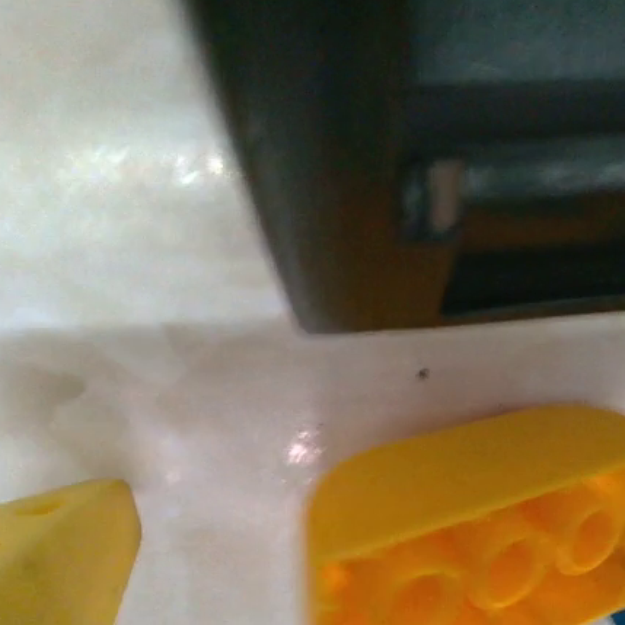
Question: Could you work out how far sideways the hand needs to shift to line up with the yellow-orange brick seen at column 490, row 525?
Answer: right by 0.012 metres

